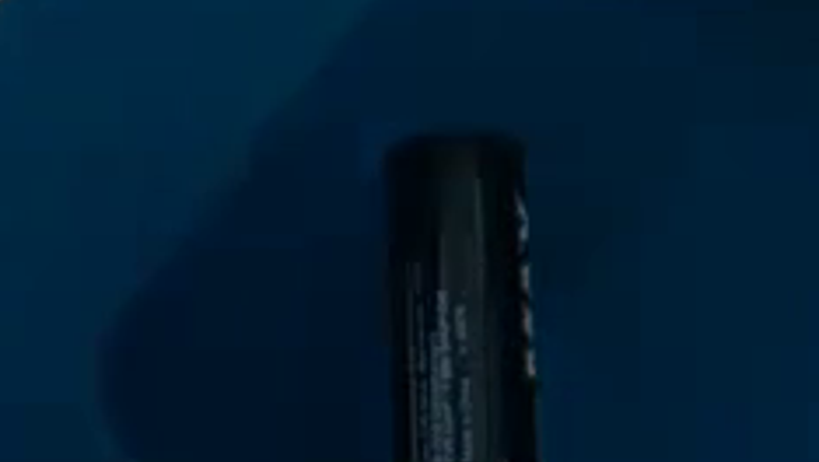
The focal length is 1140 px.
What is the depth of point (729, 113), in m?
0.140
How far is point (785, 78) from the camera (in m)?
0.139
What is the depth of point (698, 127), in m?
0.141
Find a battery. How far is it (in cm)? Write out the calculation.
Location: (467, 365)
Endpoints: (397, 399), (533, 394)
Apparent span = √((533 − 397)² + (399 − 394)²) = 136 px
Actual span ≈ 1.3 cm
Distance = focal length × actual span / apparent span = 1140 × 1.3 / 136 = 10.9 cm
